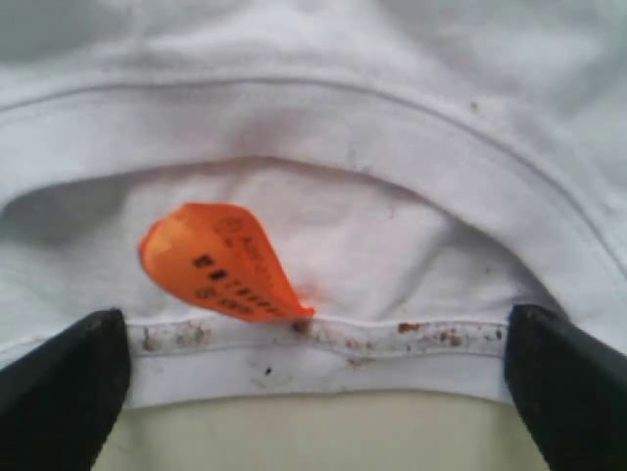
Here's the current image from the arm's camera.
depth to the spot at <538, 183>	11 centimeters
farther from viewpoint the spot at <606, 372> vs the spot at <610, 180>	the spot at <610, 180>
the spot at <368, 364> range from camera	13 centimeters
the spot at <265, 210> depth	11 centimeters
